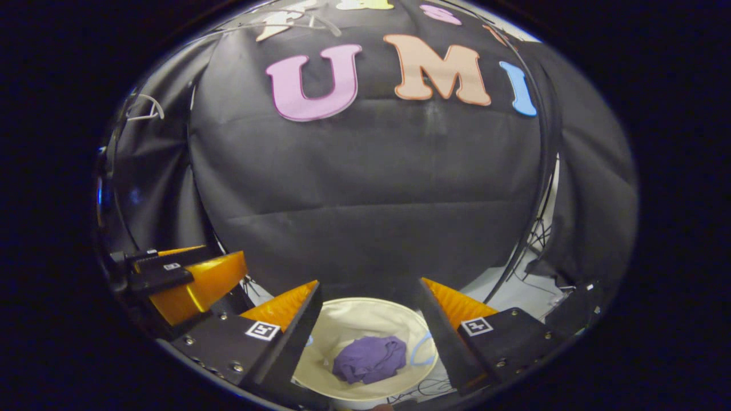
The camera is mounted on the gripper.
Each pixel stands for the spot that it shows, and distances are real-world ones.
d(point (514, 236), point (405, 119)): 700 mm
point (421, 154)-point (488, 265) closer to camera: Point (421, 154)
point (290, 185) / point (421, 154) distance: 378 mm
dist point (345, 207) to point (288, 168): 207 mm
greater camera distance (point (514, 236), point (405, 119)): Point (514, 236)
point (288, 168) distance from viewpoint: 467 mm
